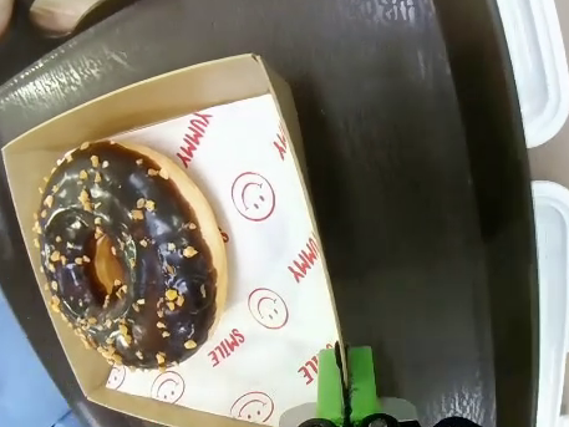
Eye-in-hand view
Q: The cardboard box seen at x=283, y=207 is how far from the camera?
A: 5.7 inches from the camera.
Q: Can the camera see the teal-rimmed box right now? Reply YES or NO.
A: NO
Q: In this picture, how far from the camera is pixel x=193, y=178?
A: Roughly 6.0 inches.
Q: What's the camera's distance to the chocolate donut seen at x=130, y=255?
A: That's 5.7 inches.
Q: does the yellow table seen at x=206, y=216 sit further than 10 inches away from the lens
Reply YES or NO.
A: No yellow table in view, so I can't say.
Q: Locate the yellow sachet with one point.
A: This photo doesn't show any yellow sachet.
Q: Let me check the distance from pixel x=19, y=81 to pixel x=333, y=356.
A: It's about 7.9 inches.
